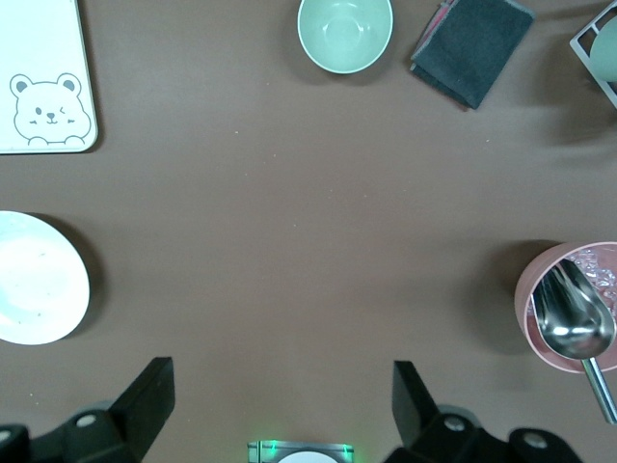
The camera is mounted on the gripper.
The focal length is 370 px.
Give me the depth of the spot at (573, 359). about 53.4 cm
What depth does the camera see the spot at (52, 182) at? about 58.1 cm
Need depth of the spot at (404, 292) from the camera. about 61.3 cm
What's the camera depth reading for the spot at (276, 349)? about 64.3 cm
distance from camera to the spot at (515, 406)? about 66.0 cm
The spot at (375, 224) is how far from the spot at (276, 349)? about 27.5 cm
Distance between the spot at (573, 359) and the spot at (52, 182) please about 82.8 cm
